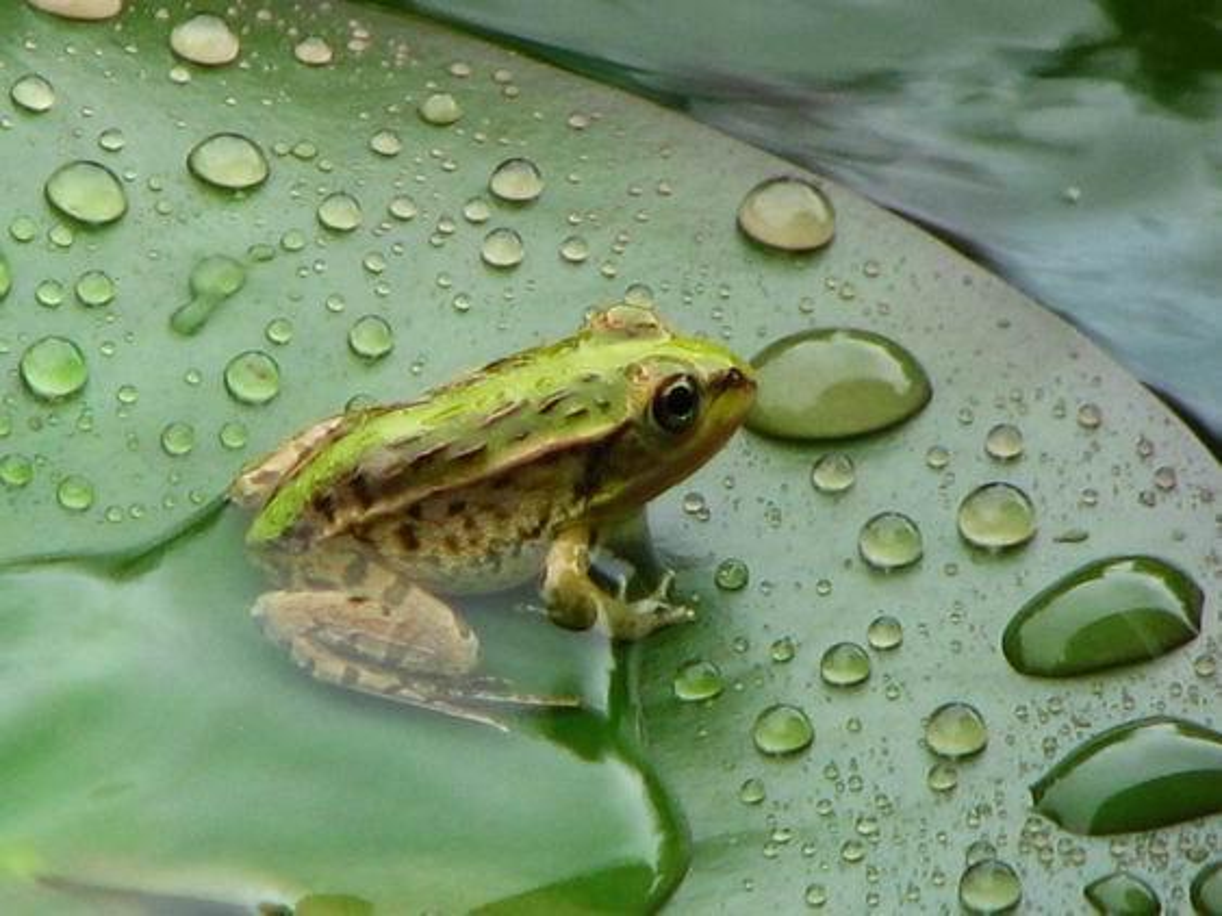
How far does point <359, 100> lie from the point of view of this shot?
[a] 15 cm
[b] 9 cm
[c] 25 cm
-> c
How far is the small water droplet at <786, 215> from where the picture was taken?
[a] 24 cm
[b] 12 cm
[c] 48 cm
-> a
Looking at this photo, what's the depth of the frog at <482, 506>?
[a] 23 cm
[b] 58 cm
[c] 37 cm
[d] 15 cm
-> a
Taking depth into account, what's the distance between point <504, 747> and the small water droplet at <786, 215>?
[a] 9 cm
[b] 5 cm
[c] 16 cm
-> b
